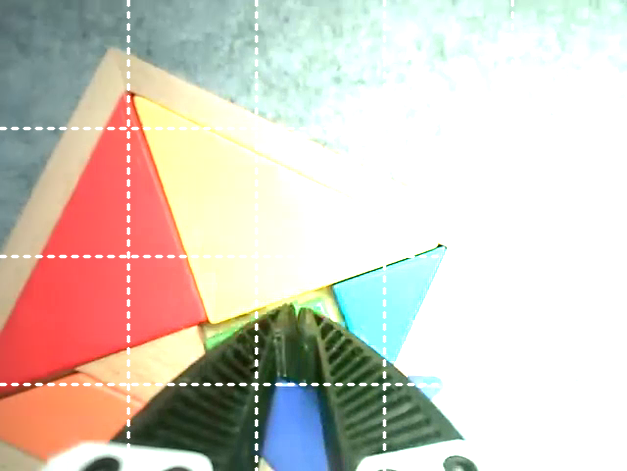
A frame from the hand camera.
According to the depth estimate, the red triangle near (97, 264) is 4.7 inches from the camera.
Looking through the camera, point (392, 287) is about 4.9 inches away.
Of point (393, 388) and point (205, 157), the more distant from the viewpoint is point (205, 157).
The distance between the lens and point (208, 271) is 4.8 inches.
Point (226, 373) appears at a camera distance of 3.8 inches.
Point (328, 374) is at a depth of 3.9 inches.
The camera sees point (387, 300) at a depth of 4.9 inches.
